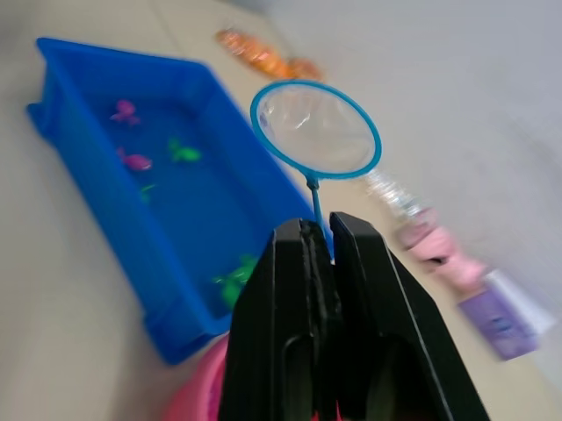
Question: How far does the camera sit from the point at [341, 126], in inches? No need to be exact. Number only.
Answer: 8

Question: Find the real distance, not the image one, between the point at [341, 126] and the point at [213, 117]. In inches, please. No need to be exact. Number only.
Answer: 9

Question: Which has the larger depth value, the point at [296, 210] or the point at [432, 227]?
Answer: point at [432, 227]

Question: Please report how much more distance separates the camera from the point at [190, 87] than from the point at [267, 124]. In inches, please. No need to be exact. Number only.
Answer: 8

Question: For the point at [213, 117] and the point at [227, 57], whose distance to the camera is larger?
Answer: point at [227, 57]

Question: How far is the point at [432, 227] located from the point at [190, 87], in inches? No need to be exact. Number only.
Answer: 18

